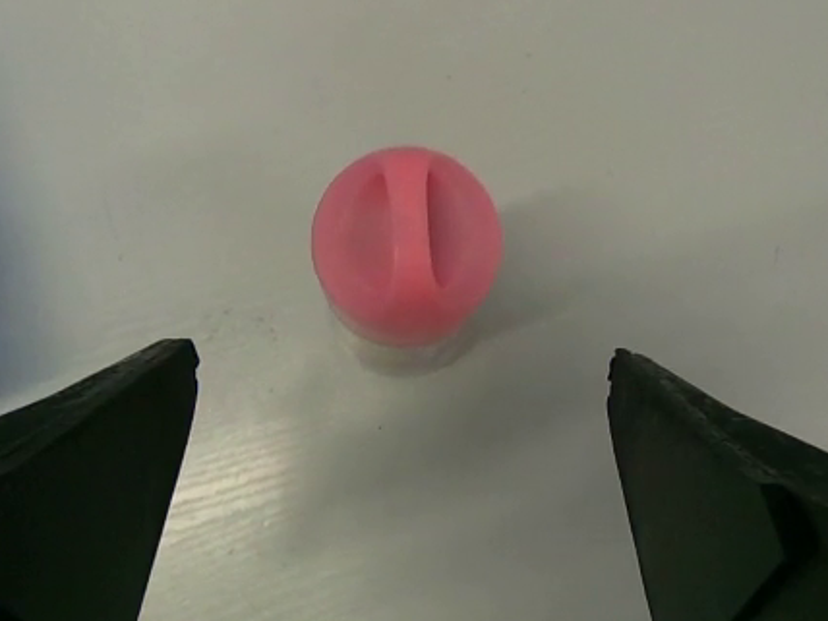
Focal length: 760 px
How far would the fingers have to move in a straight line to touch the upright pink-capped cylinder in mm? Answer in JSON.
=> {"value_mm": 25}
